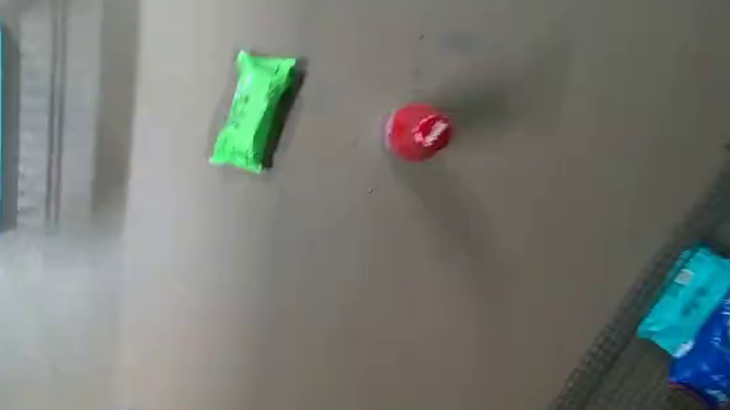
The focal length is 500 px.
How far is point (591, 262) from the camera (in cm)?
57.7
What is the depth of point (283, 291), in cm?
59.3
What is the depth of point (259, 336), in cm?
60.6
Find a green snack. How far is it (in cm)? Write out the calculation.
Position in the image: (265, 77)
Edge pixels: (239, 167), (268, 57)
Apparent span = √((268 − 239)² + (167 − 57)²) = 114 px
True span ≈ 11.8 cm
Distance from the camera = focal length × true span ÷ apparent span = 500 × 11.8 ÷ 114 = 51.8 cm
